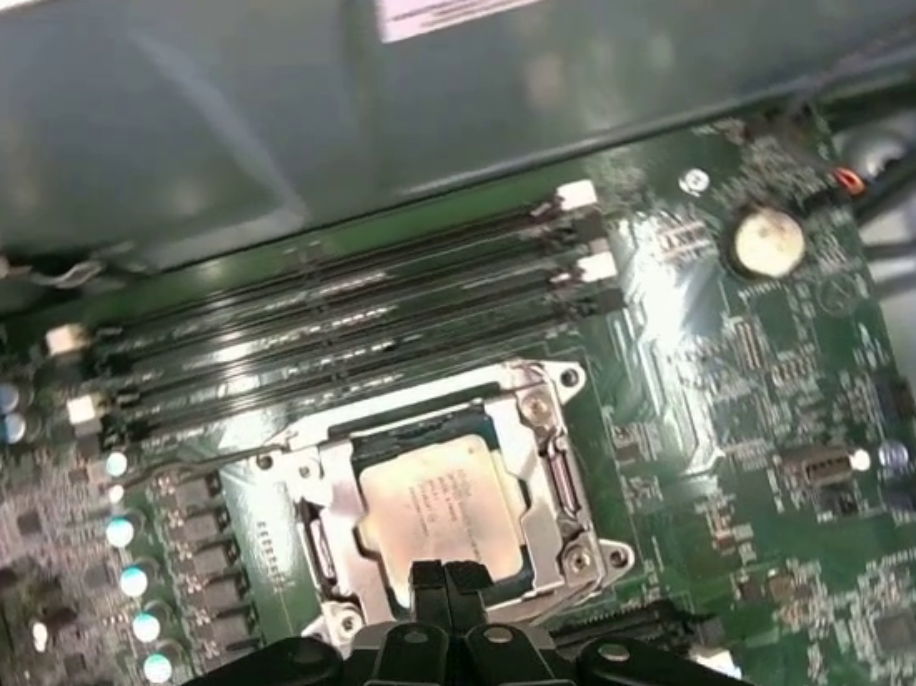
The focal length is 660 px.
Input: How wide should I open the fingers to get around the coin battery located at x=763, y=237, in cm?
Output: 2.3 cm
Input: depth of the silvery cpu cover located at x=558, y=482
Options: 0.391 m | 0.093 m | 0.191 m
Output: 0.191 m
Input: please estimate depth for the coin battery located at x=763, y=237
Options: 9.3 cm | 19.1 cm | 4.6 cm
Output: 19.1 cm
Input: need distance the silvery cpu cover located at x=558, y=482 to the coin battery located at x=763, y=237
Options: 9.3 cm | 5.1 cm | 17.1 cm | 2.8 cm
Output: 9.3 cm
